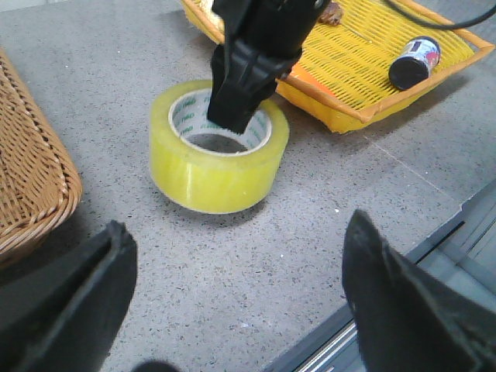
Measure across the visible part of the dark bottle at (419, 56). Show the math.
Real span ≈ 8.1 cm
Edges: (397, 87), (433, 39)
Apparent span = √((433 - 397)² + (87 - 39)²) = 60 px
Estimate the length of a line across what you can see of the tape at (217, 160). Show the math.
Real span ≈ 10.3 cm
Edges: (150, 127), (277, 171)
Apparent span = √((277 - 150)² + (171 - 127)²) = 134 px
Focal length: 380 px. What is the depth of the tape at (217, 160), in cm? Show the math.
Distance = focal length × real span / apparent span = 380 × 10.3 / 134 = 29.2 cm
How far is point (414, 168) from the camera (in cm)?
40.2
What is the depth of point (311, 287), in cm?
29.5
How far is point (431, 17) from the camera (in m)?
0.54
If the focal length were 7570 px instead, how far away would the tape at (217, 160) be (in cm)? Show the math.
Distance = focal length × real span / apparent span = 7570 × 10.3 / 134 = 581.9 cm
